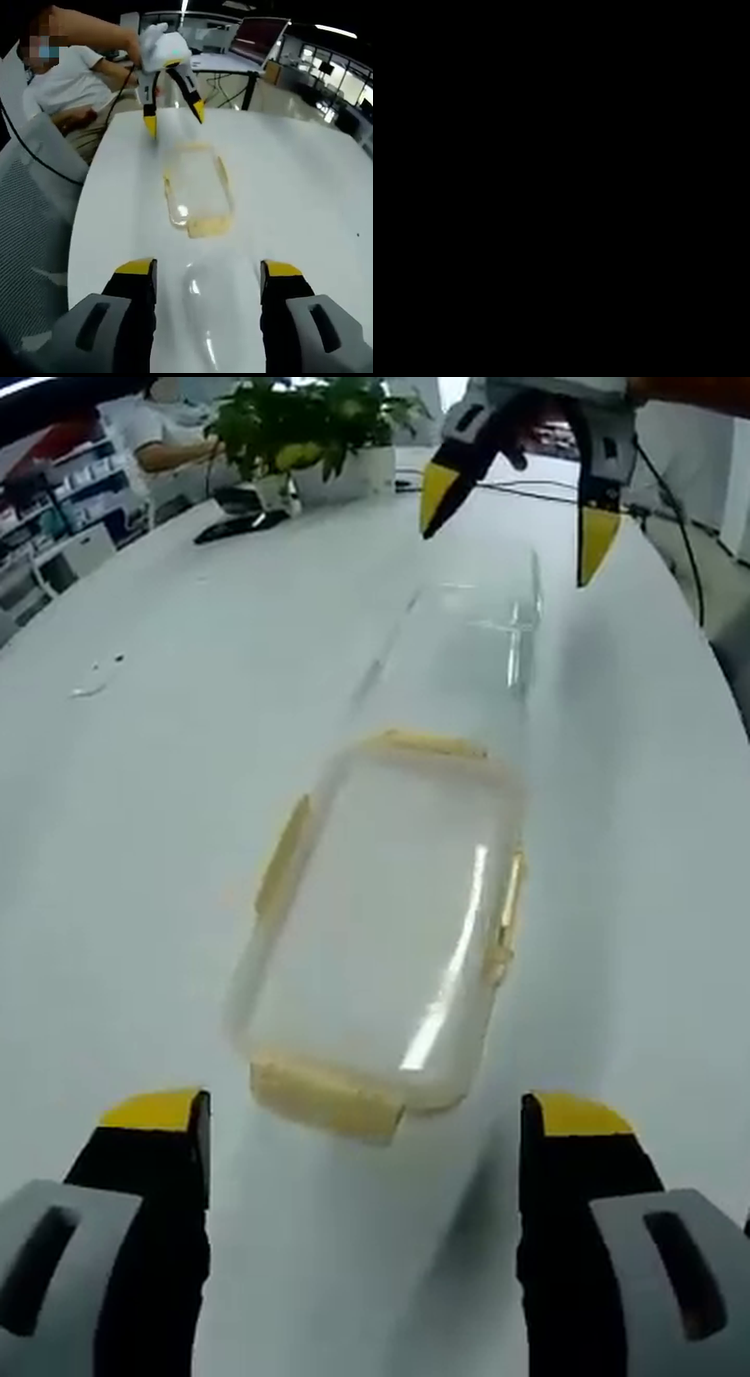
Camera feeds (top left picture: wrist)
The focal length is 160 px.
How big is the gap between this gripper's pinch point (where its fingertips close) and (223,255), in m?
0.100

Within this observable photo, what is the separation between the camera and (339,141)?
484 mm

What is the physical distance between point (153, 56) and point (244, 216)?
0.289 meters

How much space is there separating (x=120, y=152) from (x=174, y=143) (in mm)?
126

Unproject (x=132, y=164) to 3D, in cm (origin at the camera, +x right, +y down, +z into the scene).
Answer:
(-11.0, -4.5, 32.1)

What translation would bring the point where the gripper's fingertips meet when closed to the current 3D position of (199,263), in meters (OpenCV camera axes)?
(-0.010, 0.047, 0.082)

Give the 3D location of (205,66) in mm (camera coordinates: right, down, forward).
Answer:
(48, -379, 416)

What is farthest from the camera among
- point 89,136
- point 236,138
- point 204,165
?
point 89,136

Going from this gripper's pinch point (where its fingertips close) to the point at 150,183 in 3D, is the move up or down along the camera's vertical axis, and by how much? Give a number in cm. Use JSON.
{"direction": "up", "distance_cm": 6.2}

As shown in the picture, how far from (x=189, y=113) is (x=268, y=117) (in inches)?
11.08

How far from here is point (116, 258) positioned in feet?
0.677

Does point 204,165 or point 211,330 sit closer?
point 211,330

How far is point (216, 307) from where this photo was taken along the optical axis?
16.8 cm

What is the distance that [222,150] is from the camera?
0.355 metres

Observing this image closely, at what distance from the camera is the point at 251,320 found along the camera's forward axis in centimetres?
15.1

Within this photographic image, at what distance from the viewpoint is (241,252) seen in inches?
8.47

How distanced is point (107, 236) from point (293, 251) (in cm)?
29.6

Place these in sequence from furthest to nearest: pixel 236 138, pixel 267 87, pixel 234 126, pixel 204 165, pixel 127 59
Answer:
pixel 267 87, pixel 127 59, pixel 234 126, pixel 236 138, pixel 204 165

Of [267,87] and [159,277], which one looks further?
[267,87]

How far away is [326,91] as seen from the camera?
264.1 cm

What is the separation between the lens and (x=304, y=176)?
31.7 centimetres

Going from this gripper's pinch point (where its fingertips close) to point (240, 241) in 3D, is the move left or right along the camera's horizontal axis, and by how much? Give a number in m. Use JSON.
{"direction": "right", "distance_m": 0.053}

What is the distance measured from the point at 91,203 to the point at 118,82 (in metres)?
0.902

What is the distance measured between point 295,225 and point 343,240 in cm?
13.8

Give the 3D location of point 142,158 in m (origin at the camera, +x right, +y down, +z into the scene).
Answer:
(-0.092, -0.057, 0.331)

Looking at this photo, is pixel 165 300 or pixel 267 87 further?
pixel 267 87

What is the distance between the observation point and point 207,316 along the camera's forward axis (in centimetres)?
16.0
